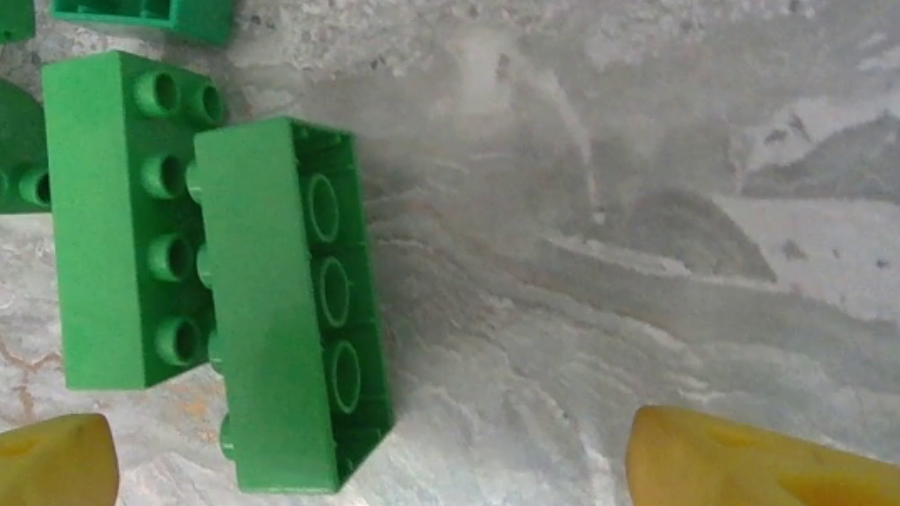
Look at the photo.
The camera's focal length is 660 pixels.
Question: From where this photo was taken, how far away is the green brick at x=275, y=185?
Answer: 0.111 meters

